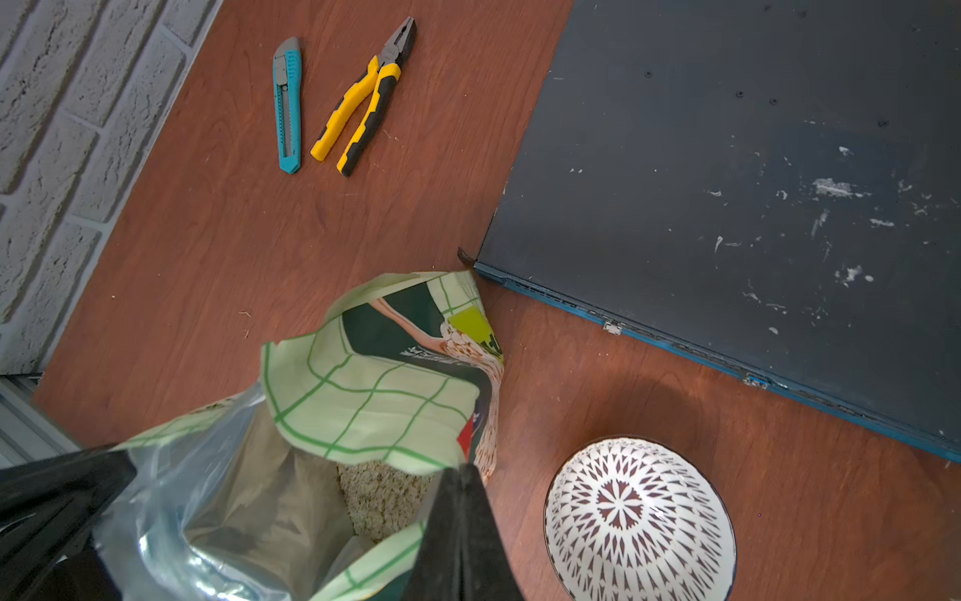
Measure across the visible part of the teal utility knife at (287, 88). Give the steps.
Actual size ≈ 16.2 cm
Opposite edges: (287, 39), (287, 172)
Size in pixels = 172 − 39 = 133 px
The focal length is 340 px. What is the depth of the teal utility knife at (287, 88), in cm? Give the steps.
Depth = focal length × actual size / size in pixels = 340 × 16.2 / 133 = 41.4 cm
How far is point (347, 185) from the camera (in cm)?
37.7
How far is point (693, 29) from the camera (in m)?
0.282
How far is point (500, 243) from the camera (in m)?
0.285
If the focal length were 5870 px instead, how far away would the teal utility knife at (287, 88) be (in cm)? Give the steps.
Depth = focal length × actual size / size in pixels = 5870 × 16.2 / 133 = 715.0 cm
